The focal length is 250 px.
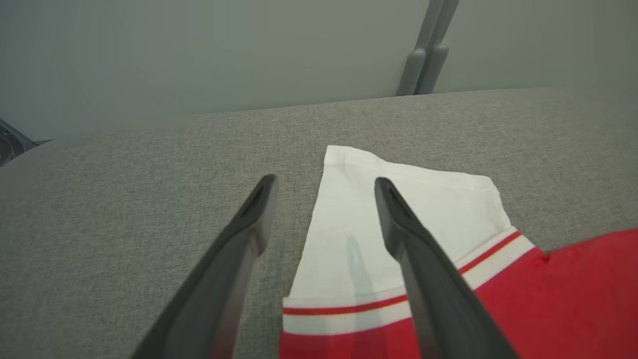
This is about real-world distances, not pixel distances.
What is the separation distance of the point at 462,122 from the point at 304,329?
18.1cm

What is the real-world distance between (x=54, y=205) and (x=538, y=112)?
0.363 m

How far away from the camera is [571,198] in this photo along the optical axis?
0.516 ft

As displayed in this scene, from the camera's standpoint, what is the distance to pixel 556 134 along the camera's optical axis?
18.6 centimetres

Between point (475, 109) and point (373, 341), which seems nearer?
point (373, 341)

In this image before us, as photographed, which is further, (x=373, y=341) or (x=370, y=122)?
(x=370, y=122)

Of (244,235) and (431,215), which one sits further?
(431,215)

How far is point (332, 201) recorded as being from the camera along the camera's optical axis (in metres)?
0.154

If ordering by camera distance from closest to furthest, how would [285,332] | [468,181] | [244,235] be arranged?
[244,235] < [285,332] < [468,181]

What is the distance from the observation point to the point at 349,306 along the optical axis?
124 millimetres

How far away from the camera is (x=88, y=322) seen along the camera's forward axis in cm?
11.9

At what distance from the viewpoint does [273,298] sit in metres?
0.126

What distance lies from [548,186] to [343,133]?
0.144 metres

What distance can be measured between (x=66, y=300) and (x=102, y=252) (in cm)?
2.9

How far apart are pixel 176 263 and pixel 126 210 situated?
2.00 inches

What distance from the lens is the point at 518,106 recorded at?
202 millimetres

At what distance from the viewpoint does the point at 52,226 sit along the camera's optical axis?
14.4 centimetres

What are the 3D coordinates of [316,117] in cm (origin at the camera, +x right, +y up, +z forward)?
(-0.2, 4.5, 19.3)

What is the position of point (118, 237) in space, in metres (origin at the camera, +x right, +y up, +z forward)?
(-0.117, -0.036, 0.141)

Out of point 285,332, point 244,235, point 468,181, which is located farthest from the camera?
point 468,181

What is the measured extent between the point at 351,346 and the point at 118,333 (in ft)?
0.376

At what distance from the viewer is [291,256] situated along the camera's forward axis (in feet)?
0.448

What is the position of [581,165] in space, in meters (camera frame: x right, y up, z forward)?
(0.191, 0.007, 0.171)
